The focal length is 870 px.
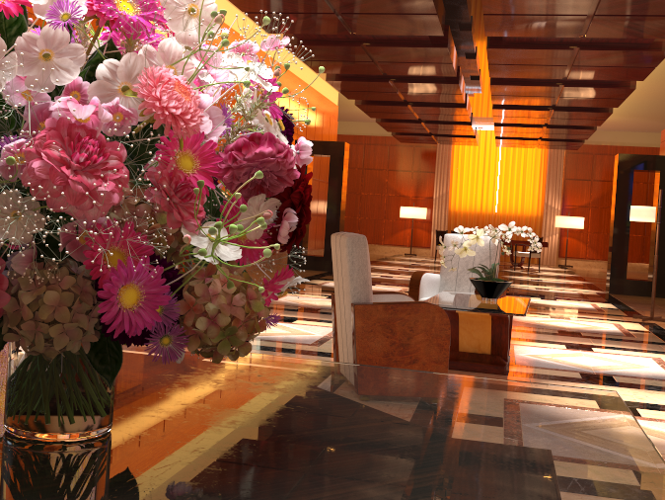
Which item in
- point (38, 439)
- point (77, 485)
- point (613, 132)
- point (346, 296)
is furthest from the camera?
point (613, 132)

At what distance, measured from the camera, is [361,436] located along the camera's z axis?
1252 millimetres

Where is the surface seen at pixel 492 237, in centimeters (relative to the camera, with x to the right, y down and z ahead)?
(123, -10, 678)

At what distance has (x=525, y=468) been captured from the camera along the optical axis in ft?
3.77

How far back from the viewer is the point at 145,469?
1.02m

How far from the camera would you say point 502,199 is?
27483 mm

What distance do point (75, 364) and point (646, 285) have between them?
51.7ft

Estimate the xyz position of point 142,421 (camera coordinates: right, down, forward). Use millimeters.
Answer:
(-271, 244, 1241)

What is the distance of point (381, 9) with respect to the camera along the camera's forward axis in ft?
30.4

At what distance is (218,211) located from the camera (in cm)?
129

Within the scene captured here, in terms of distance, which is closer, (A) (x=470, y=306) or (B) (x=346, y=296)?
(B) (x=346, y=296)

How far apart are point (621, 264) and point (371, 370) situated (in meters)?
14.9

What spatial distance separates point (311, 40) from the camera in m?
11.4

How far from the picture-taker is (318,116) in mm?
19549

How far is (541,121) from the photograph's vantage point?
1810 cm

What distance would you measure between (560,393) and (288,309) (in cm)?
803

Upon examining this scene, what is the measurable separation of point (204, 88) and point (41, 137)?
361mm

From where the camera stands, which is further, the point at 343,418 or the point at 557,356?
the point at 557,356

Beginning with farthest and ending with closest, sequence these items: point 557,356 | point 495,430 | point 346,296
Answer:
point 557,356 → point 346,296 → point 495,430

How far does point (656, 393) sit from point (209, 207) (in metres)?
5.43

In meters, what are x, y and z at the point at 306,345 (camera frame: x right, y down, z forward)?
(-0.22, 0.77, 7.12)

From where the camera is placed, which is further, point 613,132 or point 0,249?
point 613,132

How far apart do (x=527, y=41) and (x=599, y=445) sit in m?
10.2
